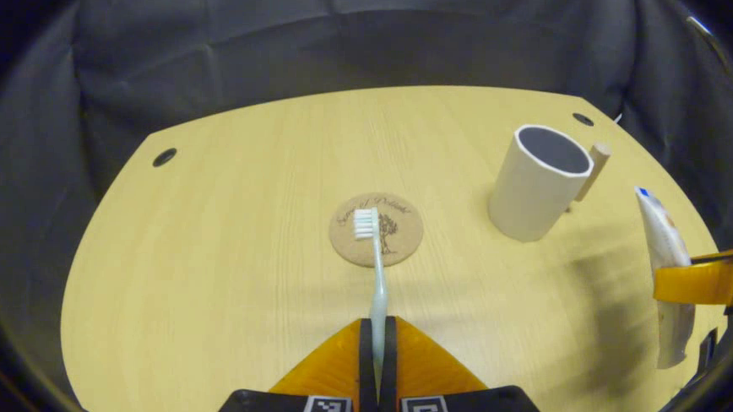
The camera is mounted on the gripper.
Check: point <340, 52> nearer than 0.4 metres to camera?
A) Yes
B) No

B) No

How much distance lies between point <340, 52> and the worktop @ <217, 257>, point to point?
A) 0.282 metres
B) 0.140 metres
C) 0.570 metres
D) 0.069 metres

C) 0.570 metres

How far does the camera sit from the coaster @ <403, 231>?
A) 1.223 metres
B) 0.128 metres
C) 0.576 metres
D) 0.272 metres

D) 0.272 metres

